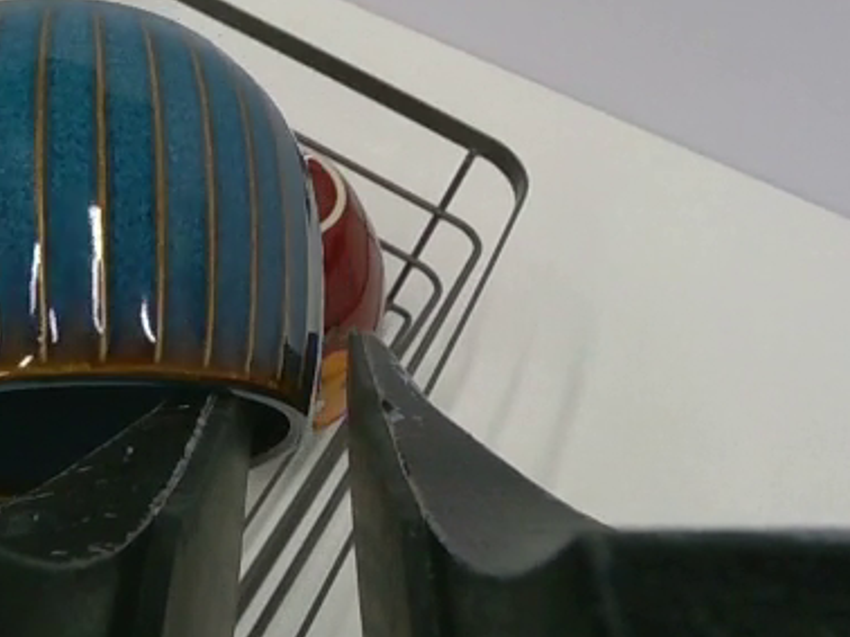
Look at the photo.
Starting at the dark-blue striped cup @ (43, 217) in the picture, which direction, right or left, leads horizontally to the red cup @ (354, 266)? Right
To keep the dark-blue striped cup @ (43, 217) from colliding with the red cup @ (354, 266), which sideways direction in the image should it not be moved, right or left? Right
